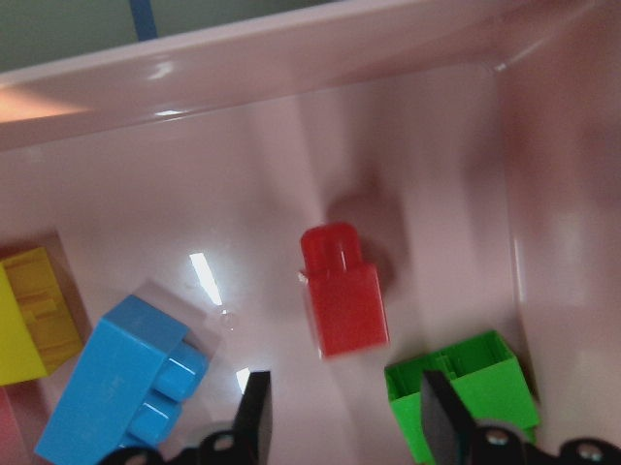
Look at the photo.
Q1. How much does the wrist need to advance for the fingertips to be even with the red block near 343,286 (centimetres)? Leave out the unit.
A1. 3.7

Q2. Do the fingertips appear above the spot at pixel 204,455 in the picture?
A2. yes

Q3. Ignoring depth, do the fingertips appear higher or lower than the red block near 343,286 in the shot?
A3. lower

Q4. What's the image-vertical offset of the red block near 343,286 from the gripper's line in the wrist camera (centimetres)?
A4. up by 3.2

